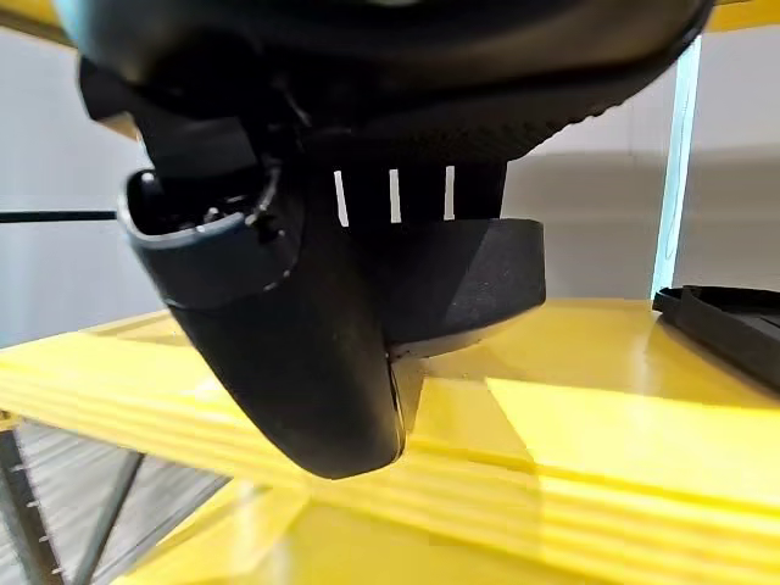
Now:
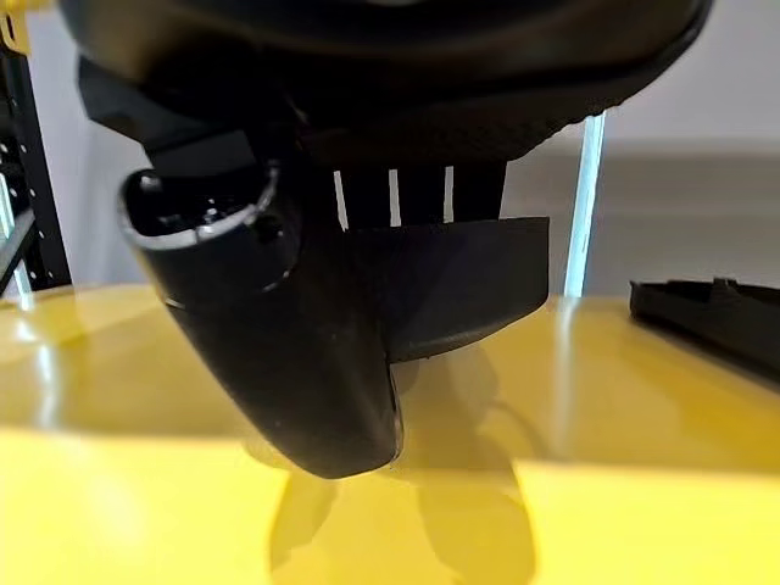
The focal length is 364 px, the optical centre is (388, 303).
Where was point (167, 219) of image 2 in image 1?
on the gripper
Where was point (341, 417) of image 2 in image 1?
on the gripper
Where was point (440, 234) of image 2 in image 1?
on the gripper
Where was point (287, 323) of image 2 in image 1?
on the gripper
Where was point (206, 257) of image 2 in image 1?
on the gripper
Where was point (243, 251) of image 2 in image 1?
on the gripper
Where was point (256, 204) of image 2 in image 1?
on the gripper
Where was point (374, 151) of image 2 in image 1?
on the gripper
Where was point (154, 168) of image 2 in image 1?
on the gripper
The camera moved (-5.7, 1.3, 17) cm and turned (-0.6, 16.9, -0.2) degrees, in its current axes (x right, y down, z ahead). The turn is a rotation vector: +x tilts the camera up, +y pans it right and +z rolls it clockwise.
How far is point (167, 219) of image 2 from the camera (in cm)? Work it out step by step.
Match in image 1: it moves with the camera, so can't triangulate
Depth ≈ 5.1 cm
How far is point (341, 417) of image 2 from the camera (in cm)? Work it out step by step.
Match in image 1: it moves with the camera, so can't triangulate
Depth ≈ 6.5 cm
